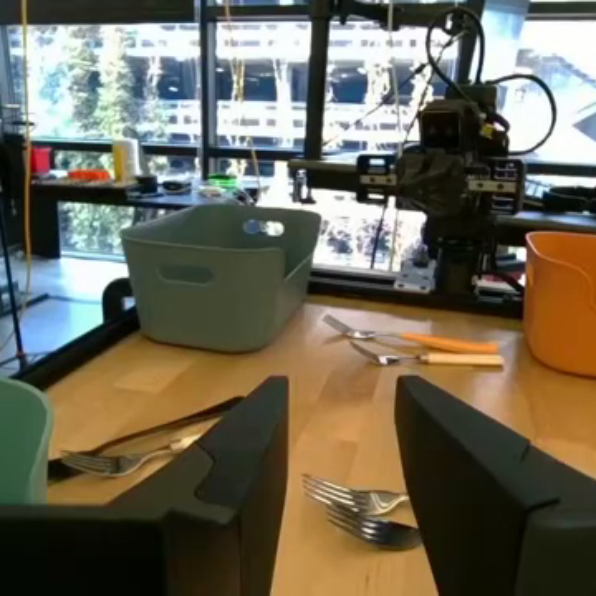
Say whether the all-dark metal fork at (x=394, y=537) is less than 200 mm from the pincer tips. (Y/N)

N

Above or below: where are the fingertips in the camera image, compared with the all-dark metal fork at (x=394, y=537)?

above

